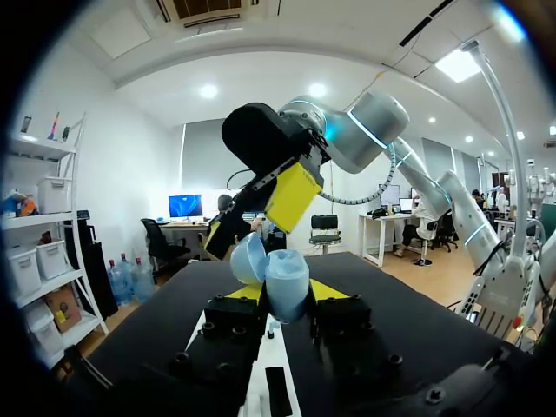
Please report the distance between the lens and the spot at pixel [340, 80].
Around 178cm.
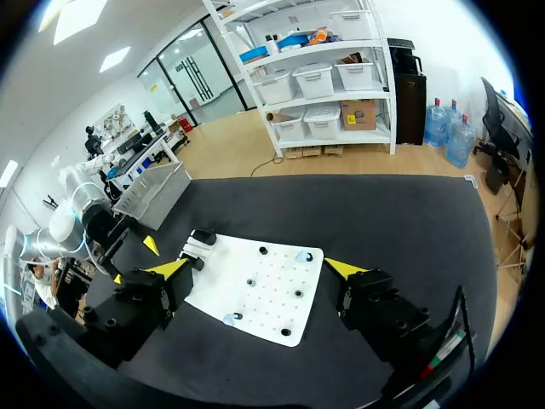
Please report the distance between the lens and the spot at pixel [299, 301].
Around 22cm.
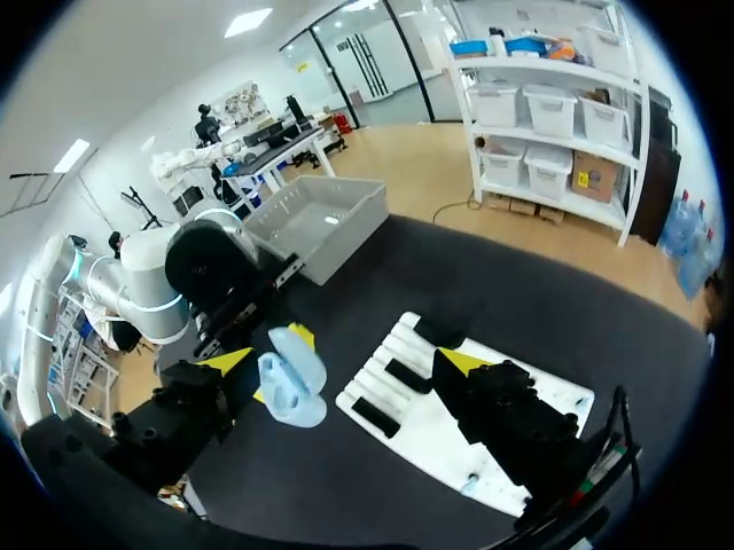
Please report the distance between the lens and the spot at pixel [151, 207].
Around 256cm.
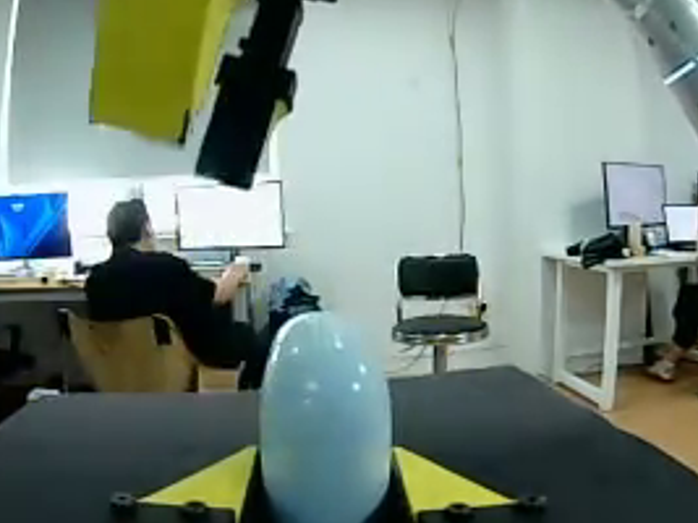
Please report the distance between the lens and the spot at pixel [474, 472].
Around 45cm.
